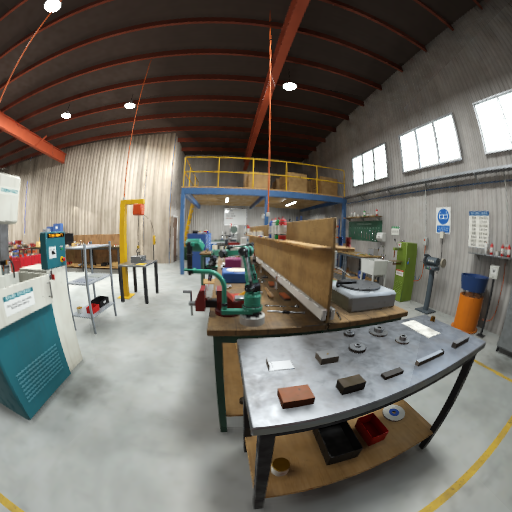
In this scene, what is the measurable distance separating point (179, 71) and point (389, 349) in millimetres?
7242

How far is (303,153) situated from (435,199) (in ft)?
26.966

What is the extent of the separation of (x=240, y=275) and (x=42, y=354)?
2.049m

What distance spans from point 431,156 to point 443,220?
4.758 ft

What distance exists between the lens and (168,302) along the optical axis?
4009mm

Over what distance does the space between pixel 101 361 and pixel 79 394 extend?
1.976 feet

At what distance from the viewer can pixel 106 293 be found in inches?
162.52

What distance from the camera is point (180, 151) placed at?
946.0 centimetres

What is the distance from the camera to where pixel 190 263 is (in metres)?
1.105

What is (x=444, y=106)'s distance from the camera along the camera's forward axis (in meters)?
2.585

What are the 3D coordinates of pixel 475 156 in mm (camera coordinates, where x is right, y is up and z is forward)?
(4039, 1831, 2241)

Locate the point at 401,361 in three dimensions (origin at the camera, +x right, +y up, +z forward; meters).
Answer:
(0.618, -0.448, 0.708)

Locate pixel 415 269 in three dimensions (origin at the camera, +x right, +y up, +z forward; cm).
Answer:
(372.8, -31.6, 416.0)

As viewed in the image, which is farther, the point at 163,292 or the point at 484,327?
the point at 163,292

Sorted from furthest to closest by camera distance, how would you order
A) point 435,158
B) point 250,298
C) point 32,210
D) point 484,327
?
1. point 32,210
2. point 435,158
3. point 484,327
4. point 250,298

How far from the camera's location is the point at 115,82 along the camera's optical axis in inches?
163.01

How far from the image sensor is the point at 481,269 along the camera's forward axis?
238.4 cm

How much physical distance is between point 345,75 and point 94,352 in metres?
7.826

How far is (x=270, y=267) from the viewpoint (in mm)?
2571

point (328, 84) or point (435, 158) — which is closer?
point (435, 158)

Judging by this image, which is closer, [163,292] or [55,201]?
[163,292]

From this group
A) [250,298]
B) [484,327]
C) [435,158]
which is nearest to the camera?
[250,298]

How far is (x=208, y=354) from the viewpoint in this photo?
7.595ft
